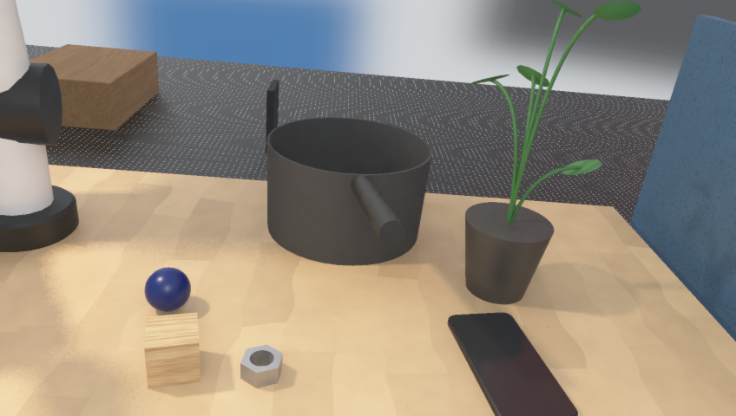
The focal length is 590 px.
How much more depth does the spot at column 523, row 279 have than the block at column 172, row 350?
15.2 cm.
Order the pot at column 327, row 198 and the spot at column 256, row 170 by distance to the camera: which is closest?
The pot at column 327, row 198.
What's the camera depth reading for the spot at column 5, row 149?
61.4 cm.
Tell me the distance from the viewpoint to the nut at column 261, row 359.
51.7 cm.
